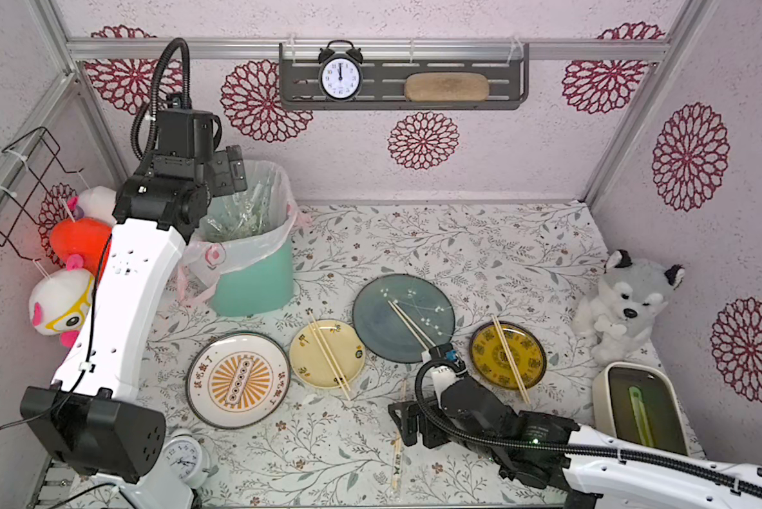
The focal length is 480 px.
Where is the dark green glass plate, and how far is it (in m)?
(379, 329), 0.995 m
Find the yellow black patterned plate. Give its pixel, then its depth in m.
(488, 357), 0.963 m
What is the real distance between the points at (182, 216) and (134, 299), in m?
0.105
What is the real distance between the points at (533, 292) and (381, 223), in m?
0.389
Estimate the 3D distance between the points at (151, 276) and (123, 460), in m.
0.173
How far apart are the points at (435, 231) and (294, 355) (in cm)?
47.4
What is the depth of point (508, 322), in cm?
101.1
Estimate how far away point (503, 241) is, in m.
1.162
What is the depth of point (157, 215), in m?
0.500
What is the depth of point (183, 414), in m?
0.894
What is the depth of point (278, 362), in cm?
94.3
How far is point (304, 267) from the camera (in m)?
1.117
